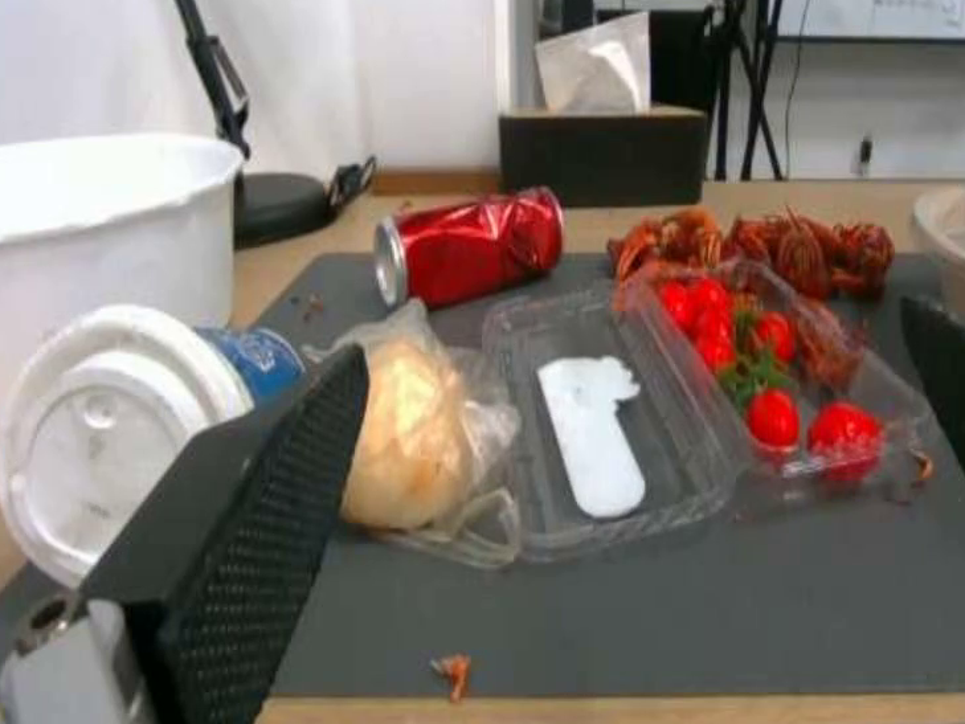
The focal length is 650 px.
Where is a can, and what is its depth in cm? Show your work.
Position in the image: (465, 250)
Endpoints: (375, 268), (561, 232)
Span in the image = √((561 - 375)² + (268 - 232)²) = 189 px
True span ≈ 14.7 cm
Distance from the camera = focal length × true span / span in the image = 650 × 14.7 / 189 = 50.6 cm
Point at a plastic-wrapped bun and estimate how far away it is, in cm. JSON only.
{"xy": [412, 462], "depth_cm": 27.7}
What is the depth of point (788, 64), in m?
2.69
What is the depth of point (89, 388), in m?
0.23
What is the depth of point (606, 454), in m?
0.33
